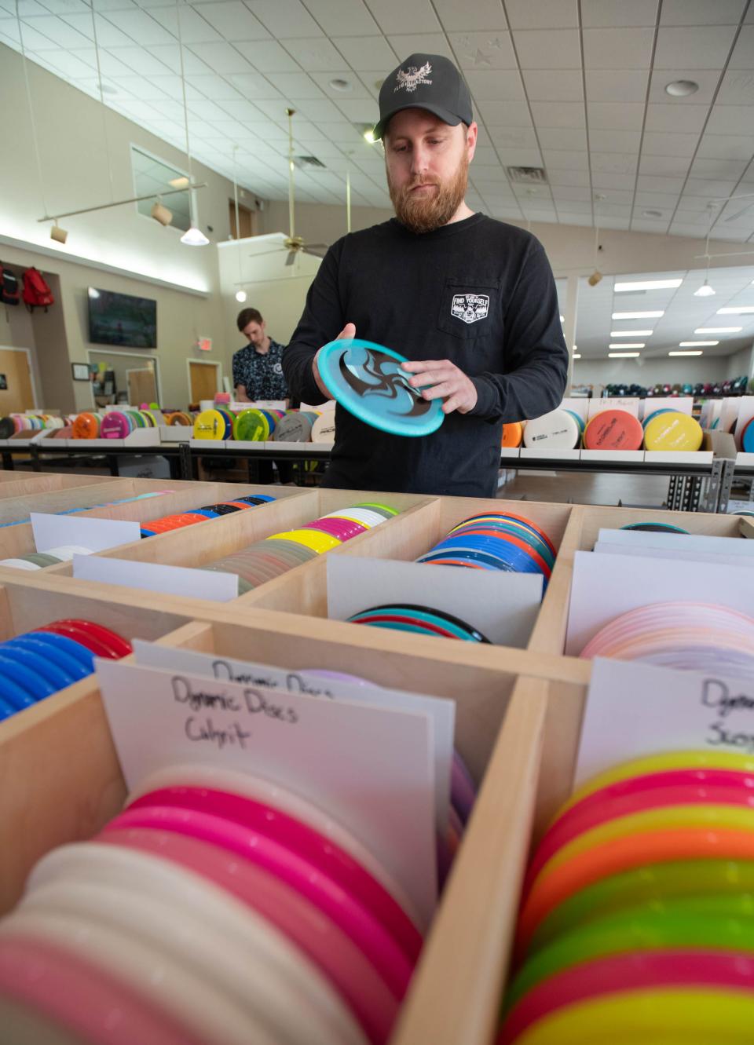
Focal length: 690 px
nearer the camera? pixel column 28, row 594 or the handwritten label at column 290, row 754 The handwritten label at column 290, row 754.
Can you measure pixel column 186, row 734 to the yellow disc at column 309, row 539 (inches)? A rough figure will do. 18 inches.
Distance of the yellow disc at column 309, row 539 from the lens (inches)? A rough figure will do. 38 inches.
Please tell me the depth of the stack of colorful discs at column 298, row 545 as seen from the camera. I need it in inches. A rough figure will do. 37 inches.
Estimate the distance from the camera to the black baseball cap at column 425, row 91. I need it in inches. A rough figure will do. 46 inches.
